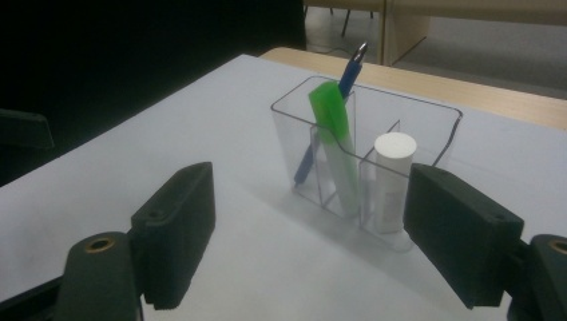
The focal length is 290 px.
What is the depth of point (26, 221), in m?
0.34
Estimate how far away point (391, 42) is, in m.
1.68
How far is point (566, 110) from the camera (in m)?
0.35
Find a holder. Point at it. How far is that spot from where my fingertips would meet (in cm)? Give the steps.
Where the fingertips would meet: pixel (306, 177), depth ≈ 11.2 cm
Holder: pixel (383, 111), depth ≈ 23.6 cm
Forward = object depth - fingertip depth = 23.6 - 11.2 = 12.4 cm
Right of the fingertips ≈ 7.2 cm
Down from the fingertips ≈ -4.6 cm
Total distance = sqrt(forward^2 + right^2 + down^2) = sqrt(12.4^2 + 7.2^2 + (-4.6)^2) = 15.1 cm
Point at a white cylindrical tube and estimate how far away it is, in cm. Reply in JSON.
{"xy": [395, 143], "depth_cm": 19.5}
